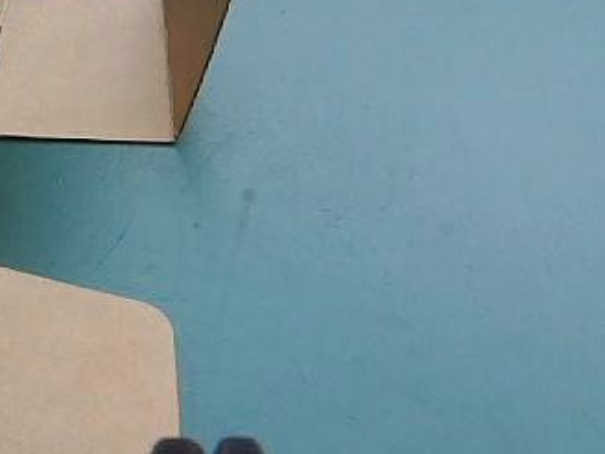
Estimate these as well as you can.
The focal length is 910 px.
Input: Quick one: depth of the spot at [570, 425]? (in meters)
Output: 0.368 meters.
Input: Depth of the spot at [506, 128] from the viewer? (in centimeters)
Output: I'd estimate 54.2 centimeters.
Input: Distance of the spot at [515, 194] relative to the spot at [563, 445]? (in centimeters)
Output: Best guess: 16.5 centimeters.
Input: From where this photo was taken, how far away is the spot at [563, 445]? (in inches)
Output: About 14.1 inches from the camera.
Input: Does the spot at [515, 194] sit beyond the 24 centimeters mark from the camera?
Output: Yes
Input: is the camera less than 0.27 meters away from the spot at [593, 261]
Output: No
